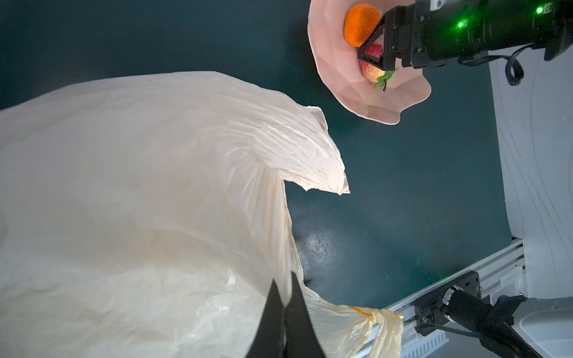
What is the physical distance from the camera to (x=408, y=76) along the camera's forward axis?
348 millimetres

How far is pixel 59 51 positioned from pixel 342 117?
0.386 metres

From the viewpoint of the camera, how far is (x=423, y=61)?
24.4cm

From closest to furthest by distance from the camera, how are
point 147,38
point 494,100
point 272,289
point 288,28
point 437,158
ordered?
1. point 272,289
2. point 147,38
3. point 288,28
4. point 437,158
5. point 494,100

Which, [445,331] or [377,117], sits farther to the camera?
[445,331]

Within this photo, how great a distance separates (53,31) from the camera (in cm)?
22.9

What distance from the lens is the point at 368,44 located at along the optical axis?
0.305 m

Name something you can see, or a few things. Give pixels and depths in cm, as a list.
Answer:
- pink scalloped bowl (341,92): 30.7 cm
- orange fruit (360,24): 31.4 cm

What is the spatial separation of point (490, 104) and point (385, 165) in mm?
361

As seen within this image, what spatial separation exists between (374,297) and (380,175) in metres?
0.216

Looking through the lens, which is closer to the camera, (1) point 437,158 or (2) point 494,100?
(1) point 437,158

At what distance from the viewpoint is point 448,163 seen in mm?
444

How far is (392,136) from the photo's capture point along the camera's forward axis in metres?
0.393

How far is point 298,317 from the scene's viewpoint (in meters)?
0.068

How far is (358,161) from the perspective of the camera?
36.8 cm

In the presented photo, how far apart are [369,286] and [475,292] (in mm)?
287

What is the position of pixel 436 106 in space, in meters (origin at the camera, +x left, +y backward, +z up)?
(-0.331, -0.432, 0.135)

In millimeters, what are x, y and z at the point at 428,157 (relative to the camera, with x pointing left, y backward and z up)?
(-307, -424, 32)
